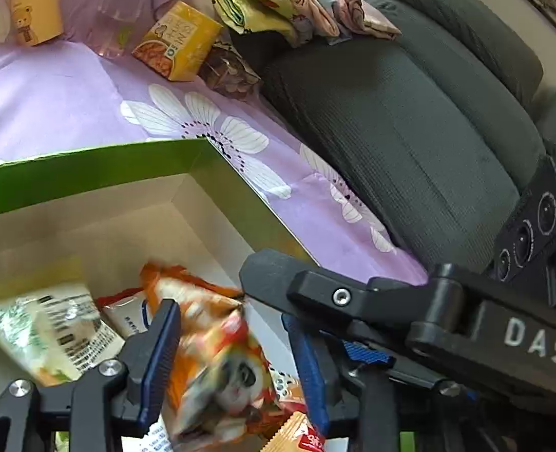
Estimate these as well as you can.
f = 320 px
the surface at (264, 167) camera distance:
17.1 in.
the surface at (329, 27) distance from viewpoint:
20.8 in.
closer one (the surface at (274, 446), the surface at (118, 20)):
The surface at (274, 446).
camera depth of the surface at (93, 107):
10.3 in.
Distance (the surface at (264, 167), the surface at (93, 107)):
9.5 in.
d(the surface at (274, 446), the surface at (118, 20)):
19.8 in.
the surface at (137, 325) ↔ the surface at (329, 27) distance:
24.0 in.
